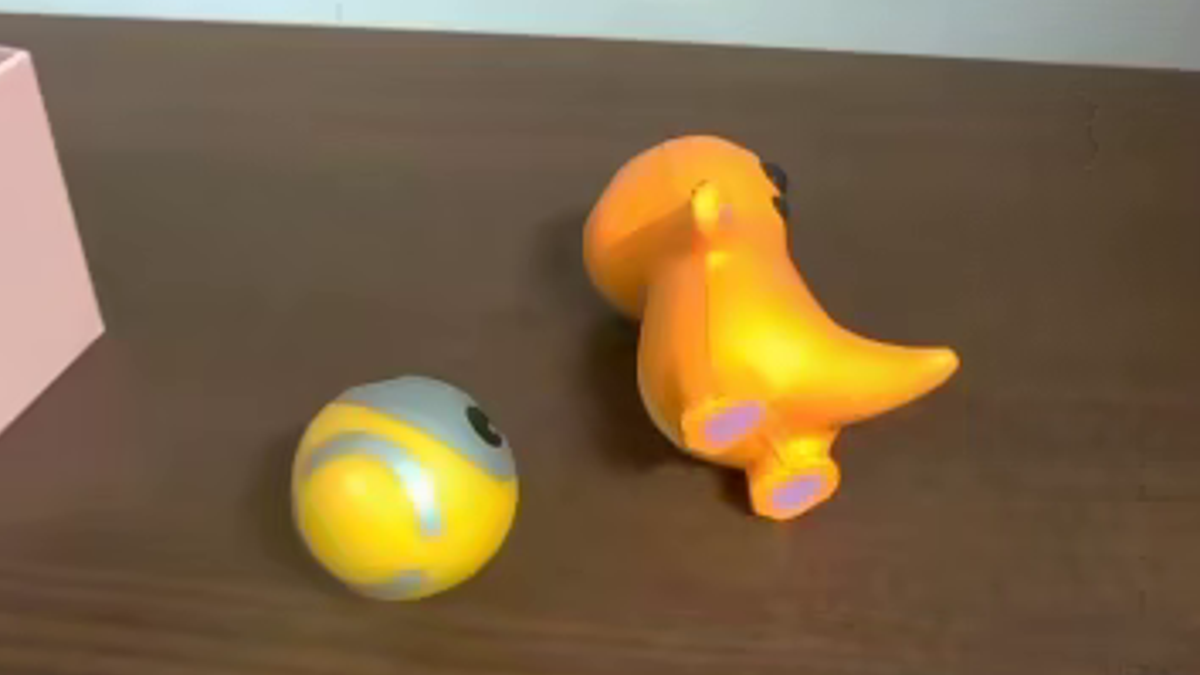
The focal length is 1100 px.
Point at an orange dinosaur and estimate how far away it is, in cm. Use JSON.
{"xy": [750, 337], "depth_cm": 30.9}
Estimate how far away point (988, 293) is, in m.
0.419
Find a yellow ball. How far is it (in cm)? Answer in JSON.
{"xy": [405, 490], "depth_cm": 27.7}
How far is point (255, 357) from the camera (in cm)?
37.8
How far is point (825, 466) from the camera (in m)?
0.318
